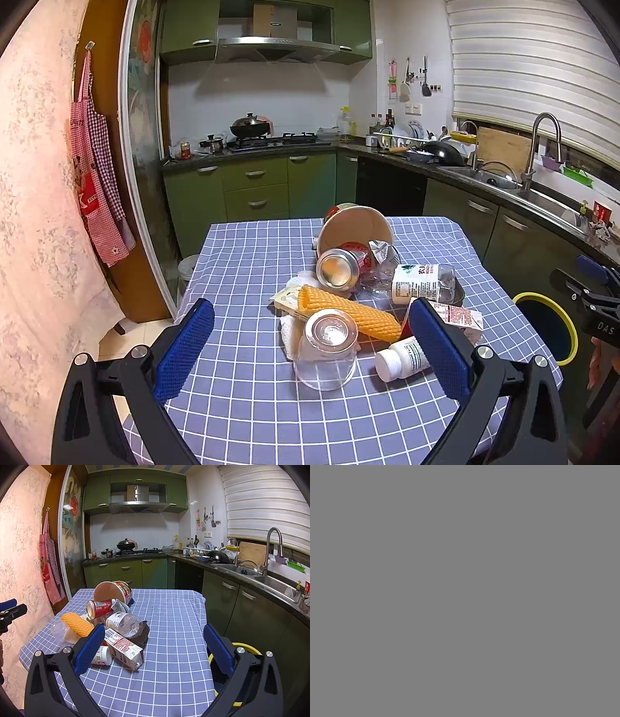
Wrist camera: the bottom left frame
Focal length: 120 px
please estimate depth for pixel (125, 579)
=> 168.2 cm
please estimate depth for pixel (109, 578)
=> 162.2 cm
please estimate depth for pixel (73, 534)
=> 113.0 cm
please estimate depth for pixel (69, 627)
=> 27.3 cm
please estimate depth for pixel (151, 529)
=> 196.2 cm
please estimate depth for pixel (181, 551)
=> 210.3 cm
